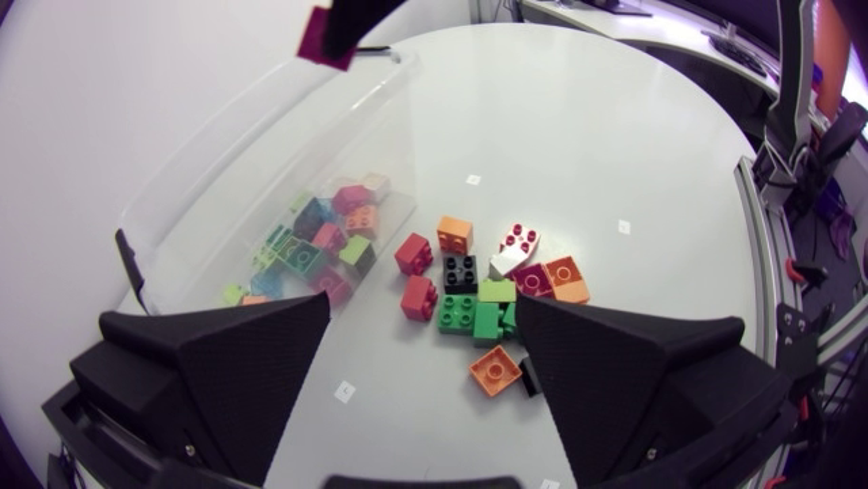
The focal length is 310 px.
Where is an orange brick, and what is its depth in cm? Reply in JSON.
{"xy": [453, 230], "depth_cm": 29.8}
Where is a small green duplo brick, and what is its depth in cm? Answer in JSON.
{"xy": [486, 328], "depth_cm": 23.3}
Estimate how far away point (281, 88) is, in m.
0.309
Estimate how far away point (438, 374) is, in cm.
24.4
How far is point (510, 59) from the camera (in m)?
0.602
